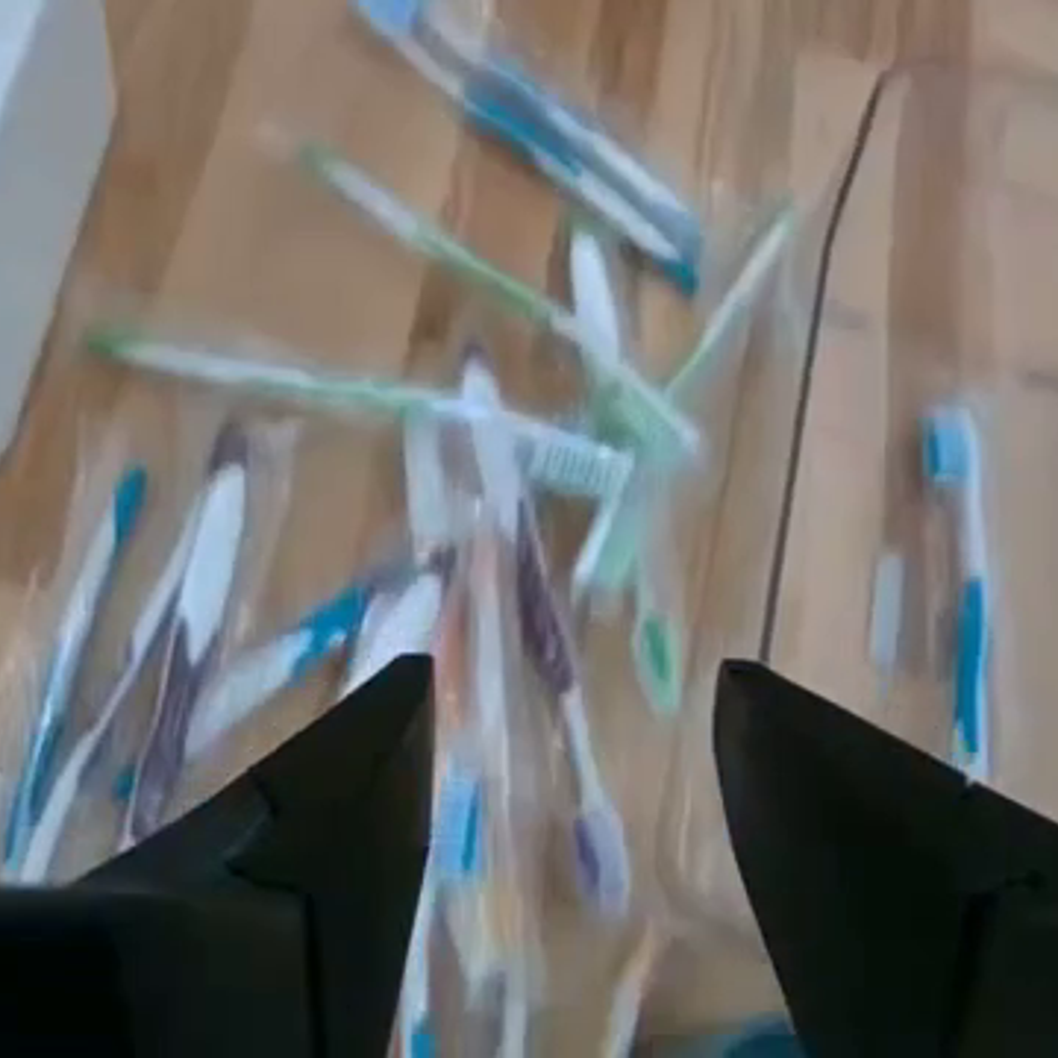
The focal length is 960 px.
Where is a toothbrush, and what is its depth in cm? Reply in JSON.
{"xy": [124, 501], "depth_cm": 29.7}
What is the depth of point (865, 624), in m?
0.316
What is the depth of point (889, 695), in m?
0.308
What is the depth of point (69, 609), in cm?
28.2
